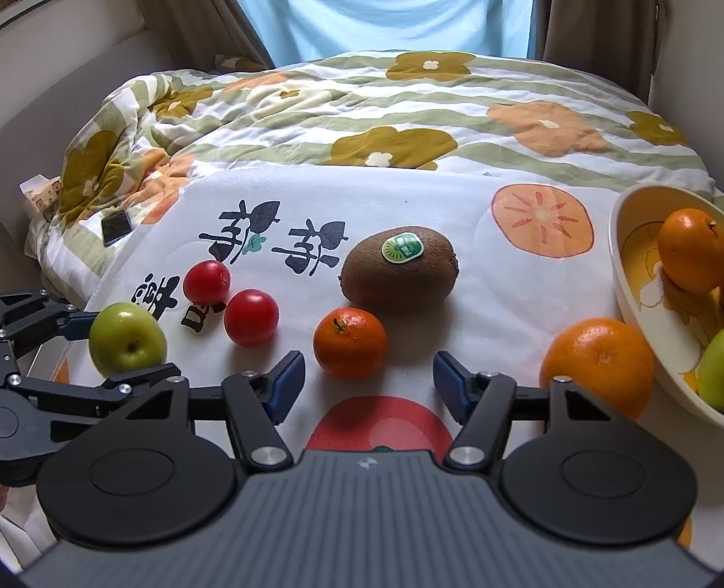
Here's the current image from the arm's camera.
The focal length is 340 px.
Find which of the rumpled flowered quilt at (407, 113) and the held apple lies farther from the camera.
the rumpled flowered quilt
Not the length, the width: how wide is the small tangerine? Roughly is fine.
about 4 centimeters
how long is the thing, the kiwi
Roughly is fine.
about 7 centimeters
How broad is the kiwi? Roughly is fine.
about 5 centimeters
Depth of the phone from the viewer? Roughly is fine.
about 64 centimeters
